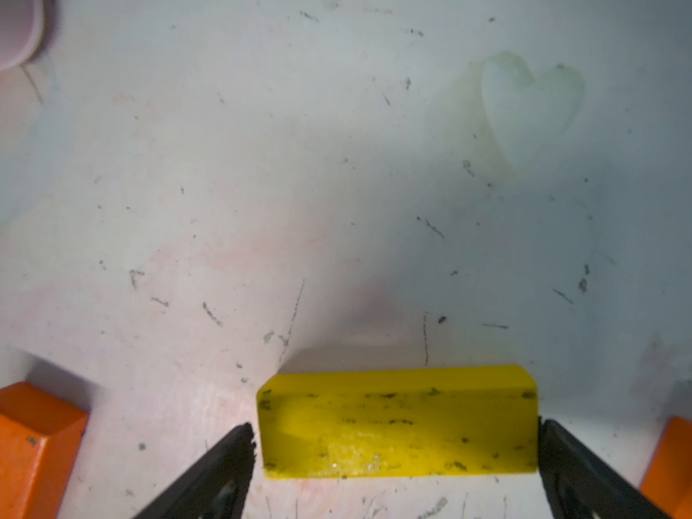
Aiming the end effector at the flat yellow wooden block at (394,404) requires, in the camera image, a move up.
